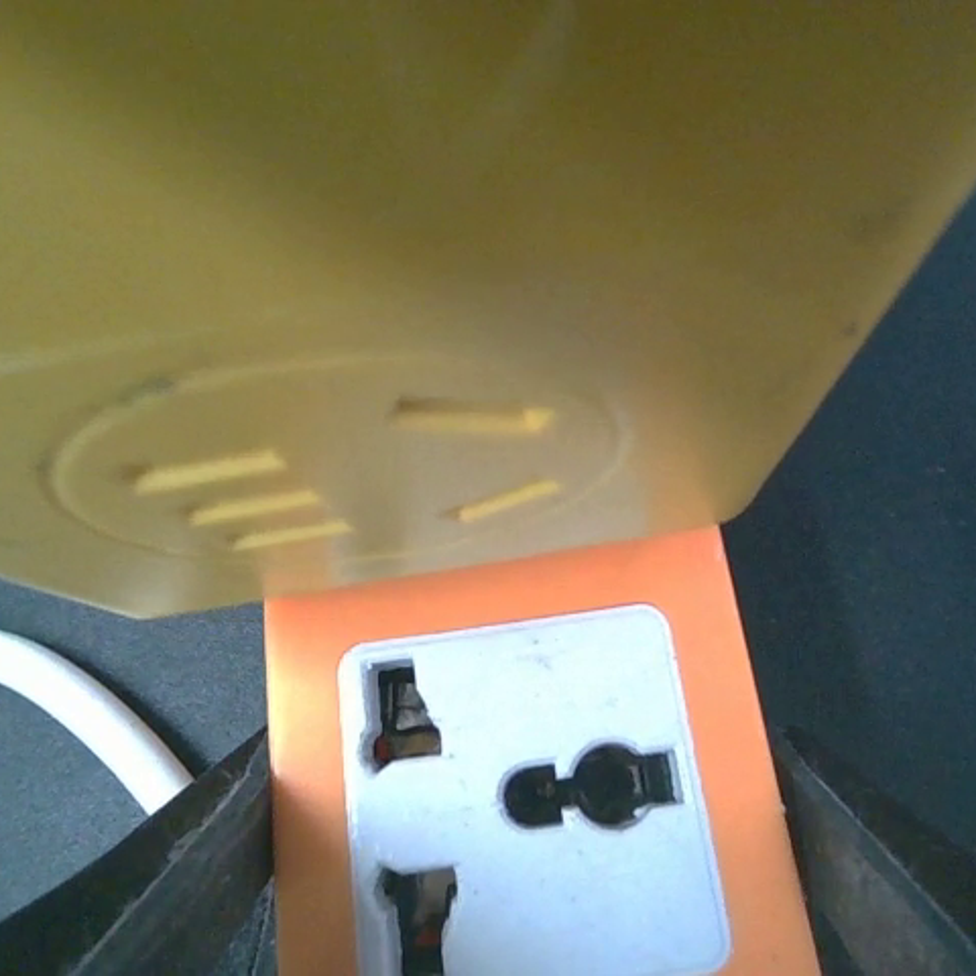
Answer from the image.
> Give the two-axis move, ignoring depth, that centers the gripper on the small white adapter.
0.2 cm left; 1.5 cm up
